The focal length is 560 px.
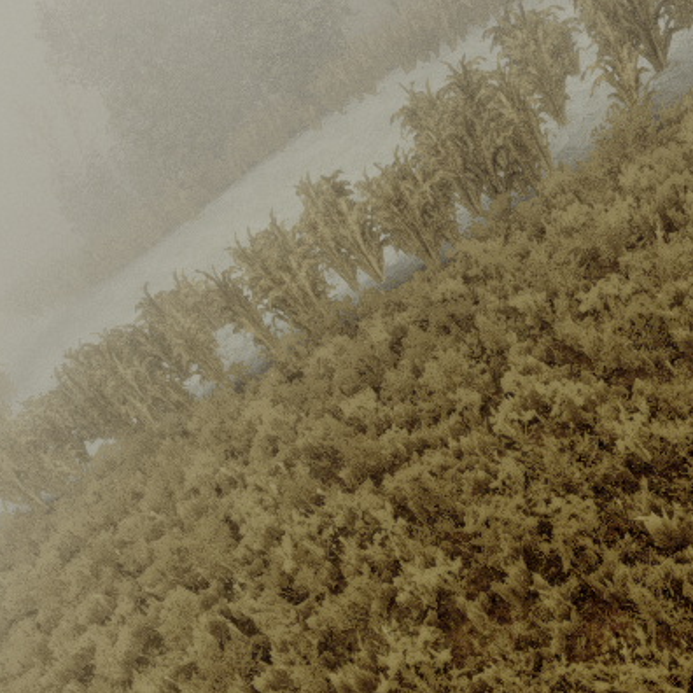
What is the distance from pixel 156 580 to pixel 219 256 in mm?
13660

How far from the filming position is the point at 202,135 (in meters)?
27.7

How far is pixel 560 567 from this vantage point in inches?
192

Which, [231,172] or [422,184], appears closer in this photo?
[422,184]

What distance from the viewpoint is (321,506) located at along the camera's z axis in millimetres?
6929

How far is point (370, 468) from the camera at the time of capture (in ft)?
22.0

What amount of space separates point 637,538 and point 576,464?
0.68 meters

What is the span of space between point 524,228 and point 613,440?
4.28 m

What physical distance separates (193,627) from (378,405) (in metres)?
3.36

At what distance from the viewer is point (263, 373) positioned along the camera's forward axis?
10.5 m

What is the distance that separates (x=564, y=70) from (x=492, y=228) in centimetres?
560

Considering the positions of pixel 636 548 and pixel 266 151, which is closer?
pixel 636 548

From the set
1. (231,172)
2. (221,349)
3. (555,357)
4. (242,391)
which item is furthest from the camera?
(231,172)

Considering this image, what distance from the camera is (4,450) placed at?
35.5ft

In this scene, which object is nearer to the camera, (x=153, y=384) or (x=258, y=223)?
(x=153, y=384)

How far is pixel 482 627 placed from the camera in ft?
15.8

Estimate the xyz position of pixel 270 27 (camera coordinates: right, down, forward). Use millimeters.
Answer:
(-3542, -14252, 25158)

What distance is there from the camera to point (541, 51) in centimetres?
1128

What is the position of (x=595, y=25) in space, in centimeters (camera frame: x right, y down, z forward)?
(442, -582, 1108)

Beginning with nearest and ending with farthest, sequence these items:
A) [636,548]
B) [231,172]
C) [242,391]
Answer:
1. [636,548]
2. [242,391]
3. [231,172]

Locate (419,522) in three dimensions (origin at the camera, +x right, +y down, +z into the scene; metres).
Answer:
(0.72, 1.85, 5.97)

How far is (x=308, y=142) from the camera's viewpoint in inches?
938

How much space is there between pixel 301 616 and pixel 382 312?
4.76m
